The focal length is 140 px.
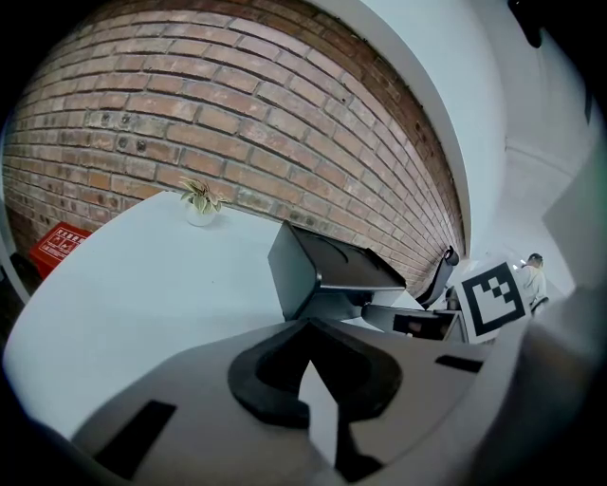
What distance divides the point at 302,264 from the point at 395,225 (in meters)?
0.701

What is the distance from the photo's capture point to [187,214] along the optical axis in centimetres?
21.1

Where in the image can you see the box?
(323, 271)

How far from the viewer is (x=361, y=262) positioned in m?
0.260

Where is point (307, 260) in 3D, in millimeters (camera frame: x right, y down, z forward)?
(2, 16, 148)

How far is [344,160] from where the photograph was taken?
0.414 meters

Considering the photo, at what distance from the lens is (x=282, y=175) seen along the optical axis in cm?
38.0

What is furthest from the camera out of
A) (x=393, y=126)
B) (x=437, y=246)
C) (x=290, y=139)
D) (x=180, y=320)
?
(x=437, y=246)

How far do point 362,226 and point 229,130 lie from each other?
0.571 meters

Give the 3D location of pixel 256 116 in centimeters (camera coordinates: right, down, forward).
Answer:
(-12.3, -32.5, 27.7)

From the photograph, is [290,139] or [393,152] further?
[393,152]

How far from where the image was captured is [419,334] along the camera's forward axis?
109mm

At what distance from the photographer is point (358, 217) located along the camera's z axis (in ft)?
1.812

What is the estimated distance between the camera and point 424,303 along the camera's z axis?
1.121 metres

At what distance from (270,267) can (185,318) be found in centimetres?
14.4

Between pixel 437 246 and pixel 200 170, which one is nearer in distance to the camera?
pixel 200 170

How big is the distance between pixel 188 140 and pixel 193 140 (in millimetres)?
16

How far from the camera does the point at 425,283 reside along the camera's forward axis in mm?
1445
